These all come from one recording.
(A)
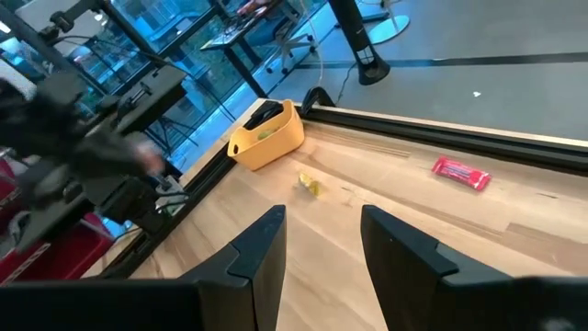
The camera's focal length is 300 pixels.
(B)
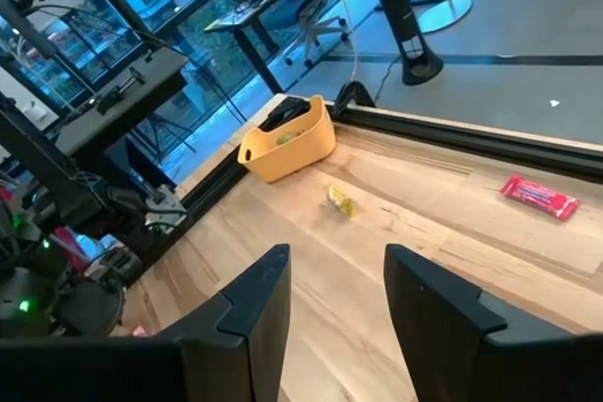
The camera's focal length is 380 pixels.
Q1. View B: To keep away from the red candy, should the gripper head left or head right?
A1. left

